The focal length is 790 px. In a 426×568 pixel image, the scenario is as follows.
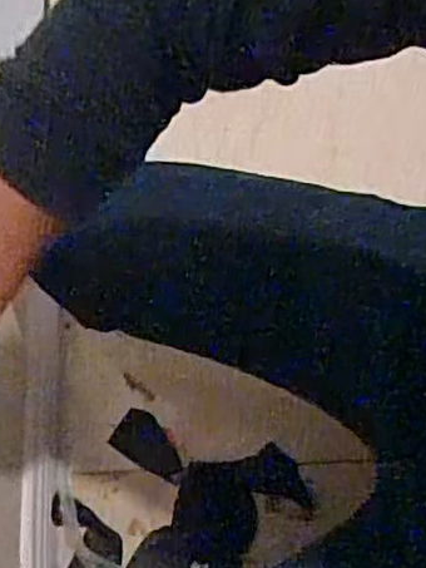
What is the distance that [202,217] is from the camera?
2.245ft

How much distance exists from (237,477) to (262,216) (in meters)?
0.341

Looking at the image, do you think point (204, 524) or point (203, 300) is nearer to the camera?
point (203, 300)

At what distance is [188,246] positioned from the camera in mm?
684

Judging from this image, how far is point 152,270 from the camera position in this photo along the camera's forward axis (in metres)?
0.686

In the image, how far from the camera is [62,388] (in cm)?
90.0

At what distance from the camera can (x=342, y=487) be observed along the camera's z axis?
86.6cm

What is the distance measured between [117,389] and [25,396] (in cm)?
10.3

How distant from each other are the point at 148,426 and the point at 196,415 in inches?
2.22

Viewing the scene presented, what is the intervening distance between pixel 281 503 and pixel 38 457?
0.917 feet

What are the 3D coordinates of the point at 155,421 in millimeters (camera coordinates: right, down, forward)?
(-66, 159, 902)

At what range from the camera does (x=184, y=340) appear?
0.684 metres

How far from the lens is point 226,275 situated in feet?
2.225

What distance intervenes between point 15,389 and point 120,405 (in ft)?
0.392

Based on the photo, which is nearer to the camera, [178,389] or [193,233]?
[193,233]

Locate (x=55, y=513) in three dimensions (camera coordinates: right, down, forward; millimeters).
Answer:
(-176, 256, 863)

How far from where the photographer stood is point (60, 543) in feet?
2.785

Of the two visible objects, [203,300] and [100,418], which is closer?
[203,300]

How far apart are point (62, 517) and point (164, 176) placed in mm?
409

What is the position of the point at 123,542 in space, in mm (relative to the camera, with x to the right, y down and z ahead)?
(-100, 286, 855)

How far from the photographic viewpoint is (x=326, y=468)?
2.868 feet
